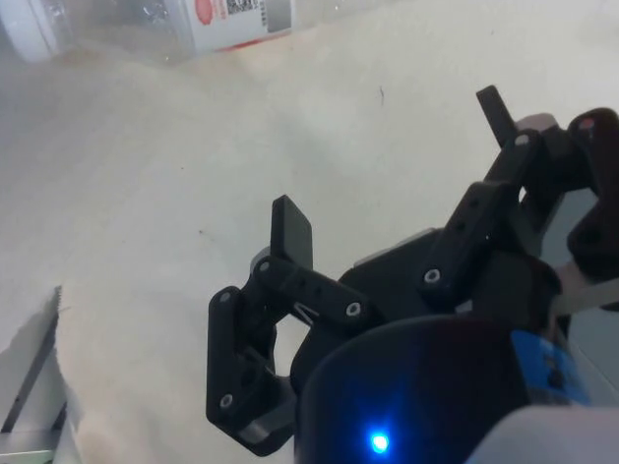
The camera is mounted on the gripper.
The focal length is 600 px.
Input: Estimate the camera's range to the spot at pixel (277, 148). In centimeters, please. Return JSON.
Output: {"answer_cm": 40.9}
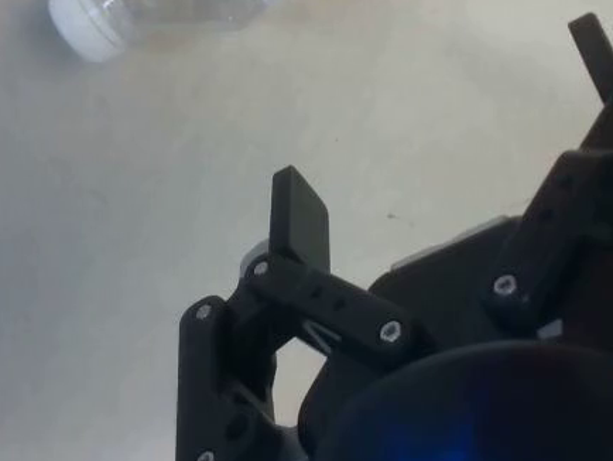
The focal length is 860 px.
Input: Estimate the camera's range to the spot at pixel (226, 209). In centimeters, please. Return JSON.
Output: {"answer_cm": 44.3}
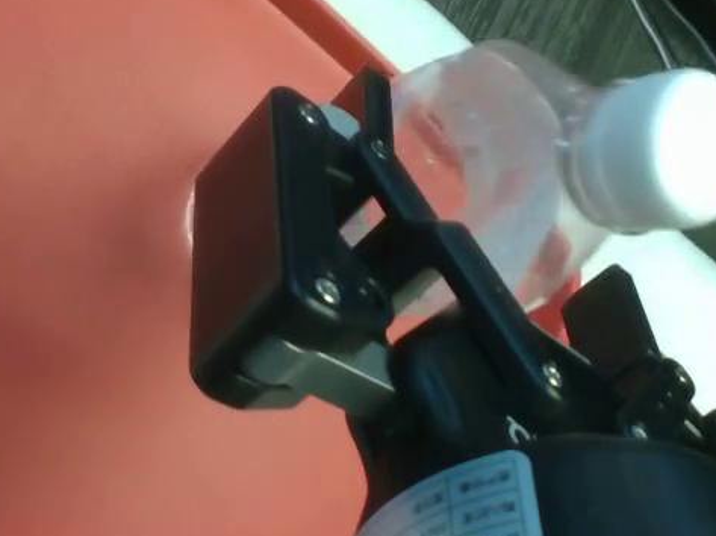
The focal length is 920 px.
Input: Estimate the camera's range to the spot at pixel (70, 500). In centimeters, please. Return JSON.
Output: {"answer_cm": 33.7}
